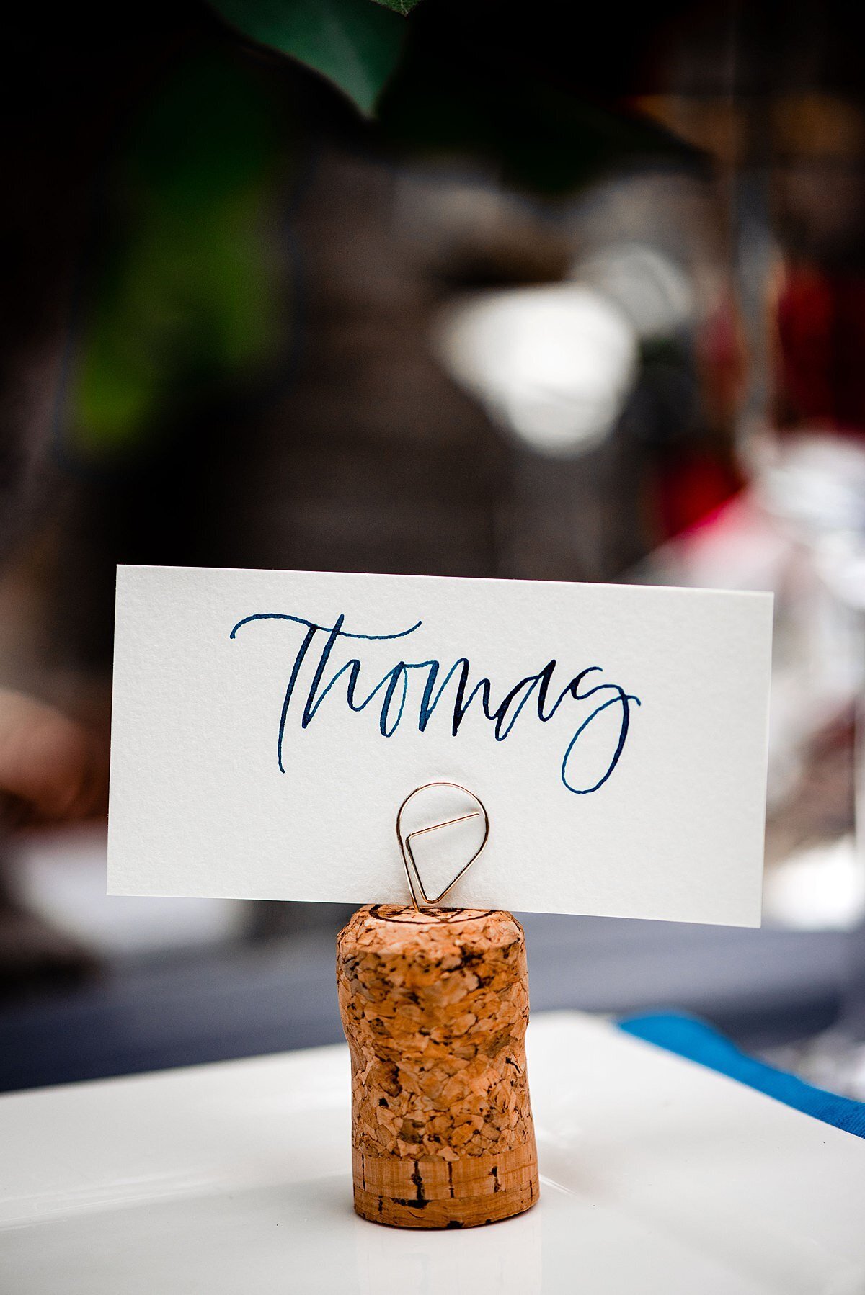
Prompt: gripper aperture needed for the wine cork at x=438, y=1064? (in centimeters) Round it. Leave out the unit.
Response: 2

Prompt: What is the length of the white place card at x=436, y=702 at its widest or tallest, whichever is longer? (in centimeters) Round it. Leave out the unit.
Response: 9

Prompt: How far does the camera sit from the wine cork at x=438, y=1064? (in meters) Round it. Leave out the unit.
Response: 0.24

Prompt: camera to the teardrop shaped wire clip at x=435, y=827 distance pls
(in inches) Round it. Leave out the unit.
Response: 10

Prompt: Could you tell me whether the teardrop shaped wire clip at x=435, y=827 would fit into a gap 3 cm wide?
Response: yes

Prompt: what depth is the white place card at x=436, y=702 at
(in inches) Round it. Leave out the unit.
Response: 10

